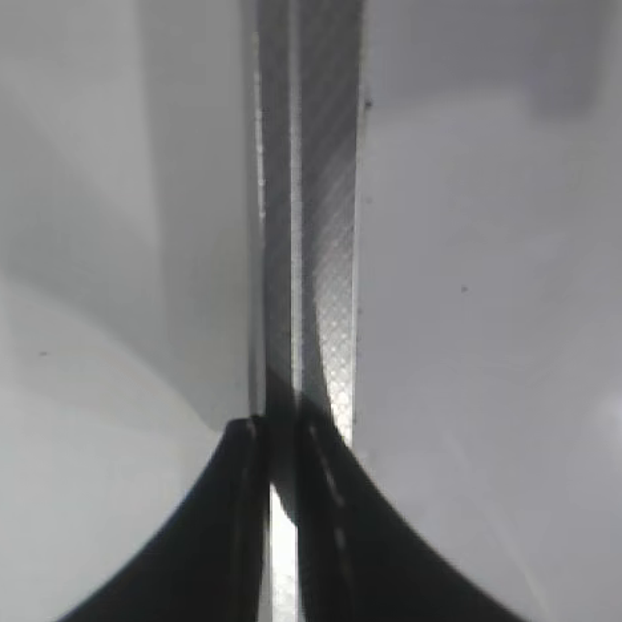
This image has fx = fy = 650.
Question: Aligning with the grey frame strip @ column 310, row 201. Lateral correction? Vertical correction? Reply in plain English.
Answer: To center the grey frame strip @ column 310, row 201 on the tool axis, the gripper moves 0.4 centimeters to the right and 5.0 centimeters up.

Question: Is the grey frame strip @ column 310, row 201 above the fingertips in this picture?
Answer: Yes.

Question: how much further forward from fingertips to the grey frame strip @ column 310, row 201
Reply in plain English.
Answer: Counting only the direction the gripper points, the grey frame strip @ column 310, row 201 is ahead of the jaw tips by 1.5 centimeters.

